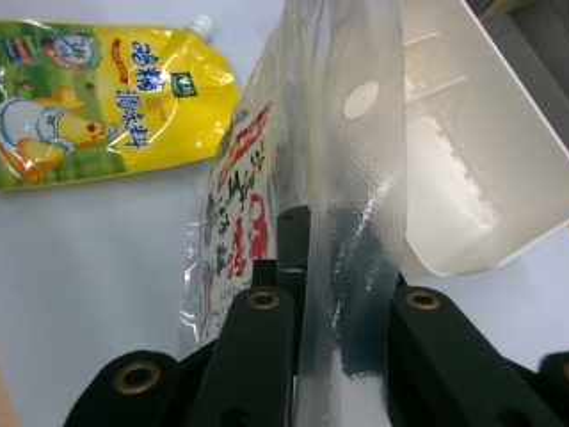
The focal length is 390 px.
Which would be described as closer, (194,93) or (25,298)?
(25,298)

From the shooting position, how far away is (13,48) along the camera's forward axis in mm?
284

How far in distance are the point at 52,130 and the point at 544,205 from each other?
39.2 cm

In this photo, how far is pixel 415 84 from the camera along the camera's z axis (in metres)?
0.392

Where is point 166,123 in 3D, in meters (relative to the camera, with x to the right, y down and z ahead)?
(-0.094, -0.072, 0.307)

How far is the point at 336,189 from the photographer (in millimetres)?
79

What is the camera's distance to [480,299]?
0.349m

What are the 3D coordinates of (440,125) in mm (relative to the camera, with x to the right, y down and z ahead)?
(157, -89, 387)

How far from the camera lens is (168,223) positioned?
302 mm

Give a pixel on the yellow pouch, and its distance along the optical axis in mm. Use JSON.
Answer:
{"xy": [82, 102], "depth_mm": 293}

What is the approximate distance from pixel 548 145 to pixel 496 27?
4.502ft

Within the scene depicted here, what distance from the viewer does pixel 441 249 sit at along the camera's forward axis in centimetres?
34.9

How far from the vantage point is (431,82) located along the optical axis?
0.375m

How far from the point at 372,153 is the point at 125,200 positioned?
26.2 centimetres

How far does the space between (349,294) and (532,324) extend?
1.201ft

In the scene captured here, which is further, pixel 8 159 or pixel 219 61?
pixel 219 61

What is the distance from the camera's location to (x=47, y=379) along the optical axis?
0.252m

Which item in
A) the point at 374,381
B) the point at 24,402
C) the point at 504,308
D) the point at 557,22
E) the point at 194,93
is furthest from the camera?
the point at 557,22
